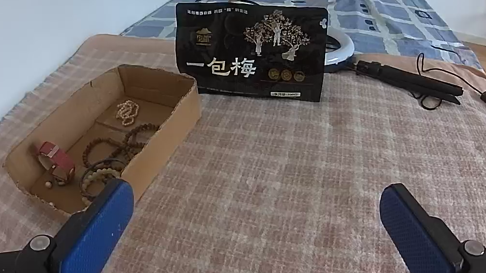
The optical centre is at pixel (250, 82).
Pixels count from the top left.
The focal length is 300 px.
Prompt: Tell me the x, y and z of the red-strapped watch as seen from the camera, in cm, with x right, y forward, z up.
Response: -23.7, 29.0, -7.6

